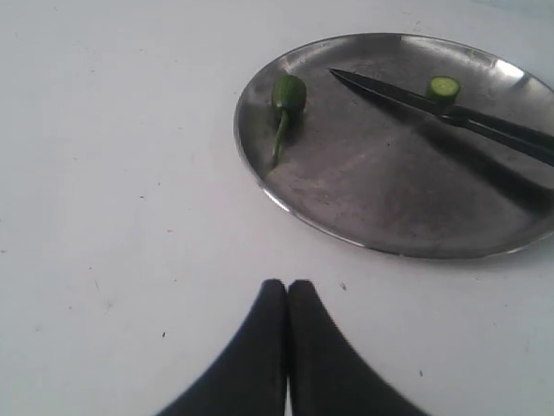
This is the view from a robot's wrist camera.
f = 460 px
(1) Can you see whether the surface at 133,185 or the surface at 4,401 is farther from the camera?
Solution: surface at 133,185
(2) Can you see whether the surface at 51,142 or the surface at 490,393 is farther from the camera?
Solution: surface at 51,142
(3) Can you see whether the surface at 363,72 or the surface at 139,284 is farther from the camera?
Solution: surface at 363,72
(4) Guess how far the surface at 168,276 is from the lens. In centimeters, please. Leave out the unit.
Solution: 25.1
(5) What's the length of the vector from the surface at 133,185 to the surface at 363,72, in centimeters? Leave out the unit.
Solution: 21.4
